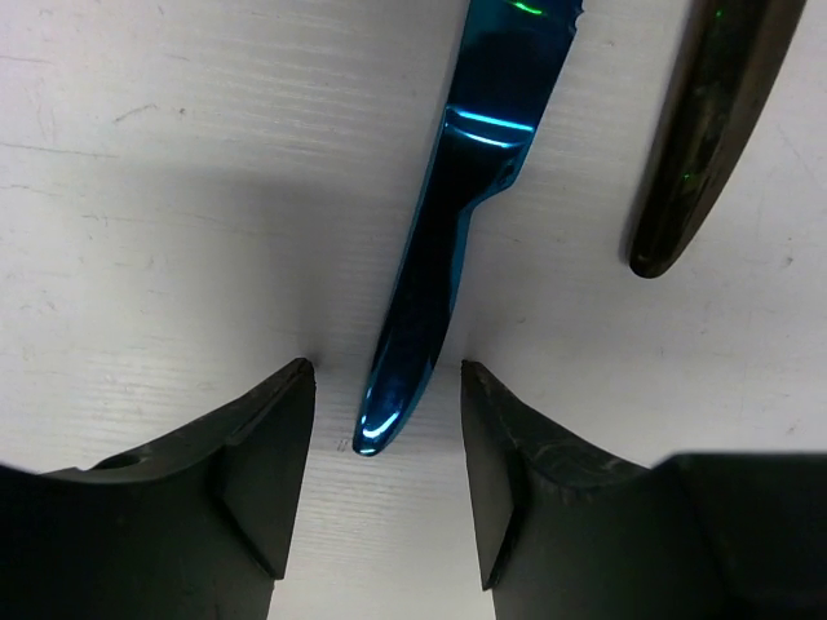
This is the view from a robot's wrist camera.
> Say whether the arm needs to shift left or right to align with the blue knife.
right
> How far left or right of the fingertips is the dark slim utensil @ (737, 39)?
right: 64 mm
> Estimate how much forward motion is left before the fingertips draw level with the blue knife.
15 mm
> Find the depth of the dark slim utensil @ (737, 39).
88 mm
